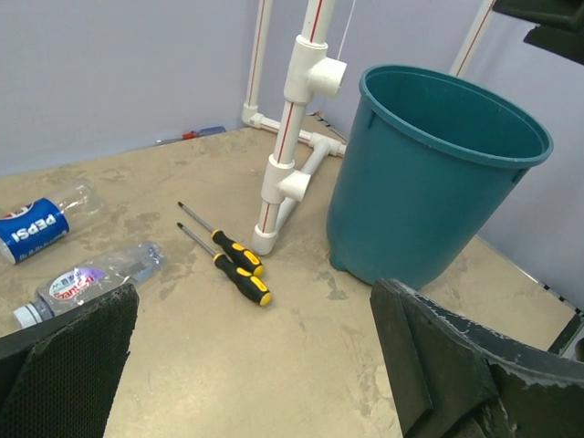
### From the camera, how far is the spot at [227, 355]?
47.7 cm.

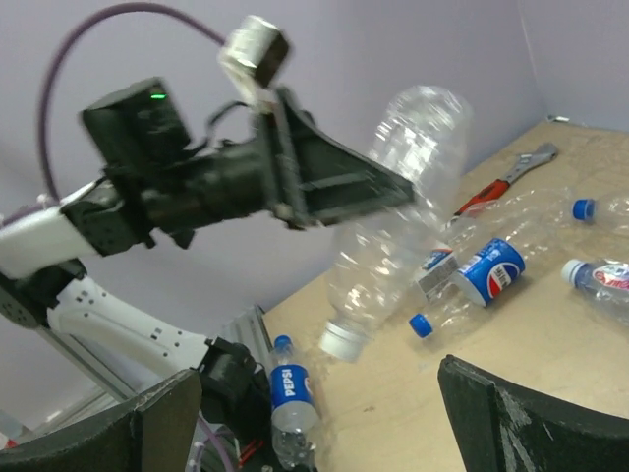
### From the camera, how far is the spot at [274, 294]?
87.6 cm.

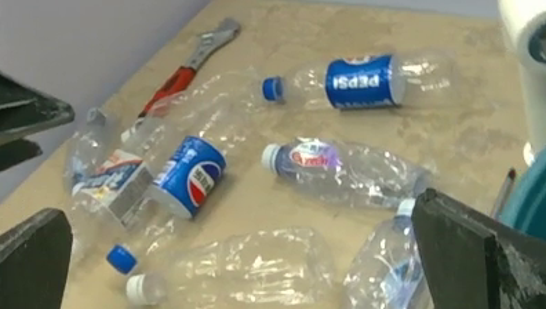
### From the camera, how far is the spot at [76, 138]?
83.7 cm.

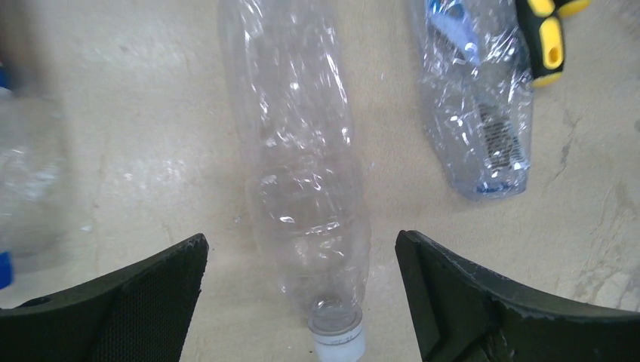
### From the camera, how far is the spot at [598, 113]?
24.3 cm.

